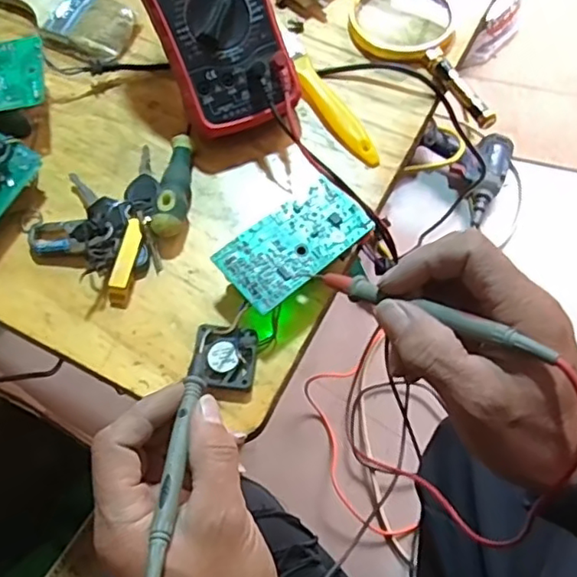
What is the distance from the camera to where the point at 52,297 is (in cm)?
42.4

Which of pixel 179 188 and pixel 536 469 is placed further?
pixel 179 188

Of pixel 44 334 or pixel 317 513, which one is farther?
pixel 317 513

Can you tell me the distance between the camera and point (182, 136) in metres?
0.457

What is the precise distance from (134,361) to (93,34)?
0.279m

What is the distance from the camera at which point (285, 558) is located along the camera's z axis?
361 mm

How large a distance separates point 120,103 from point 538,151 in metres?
0.859

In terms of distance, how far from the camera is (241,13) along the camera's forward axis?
1.427 ft

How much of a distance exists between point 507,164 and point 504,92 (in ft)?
0.653

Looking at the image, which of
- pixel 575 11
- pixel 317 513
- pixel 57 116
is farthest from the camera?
pixel 575 11

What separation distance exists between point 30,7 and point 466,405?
1.594 ft

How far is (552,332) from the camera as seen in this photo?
0.270 metres

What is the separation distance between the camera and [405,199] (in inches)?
43.34

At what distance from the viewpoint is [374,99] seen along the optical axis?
19.32 inches

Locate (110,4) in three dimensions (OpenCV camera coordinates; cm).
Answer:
(-14.9, -23.7, 50.8)

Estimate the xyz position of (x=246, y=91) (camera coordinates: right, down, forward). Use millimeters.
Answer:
(-31, -144, 445)

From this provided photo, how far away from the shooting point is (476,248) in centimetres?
28.1

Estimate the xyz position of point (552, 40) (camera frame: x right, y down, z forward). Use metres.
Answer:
(0.519, -0.487, 1.195)

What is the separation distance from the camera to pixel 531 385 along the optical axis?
0.875 feet

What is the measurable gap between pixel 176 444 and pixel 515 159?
37.97 inches

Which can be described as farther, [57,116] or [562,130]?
[562,130]

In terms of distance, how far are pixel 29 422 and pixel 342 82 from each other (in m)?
0.436

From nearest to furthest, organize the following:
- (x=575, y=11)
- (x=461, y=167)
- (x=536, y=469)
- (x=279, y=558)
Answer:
(x=536, y=469) < (x=279, y=558) < (x=461, y=167) < (x=575, y=11)
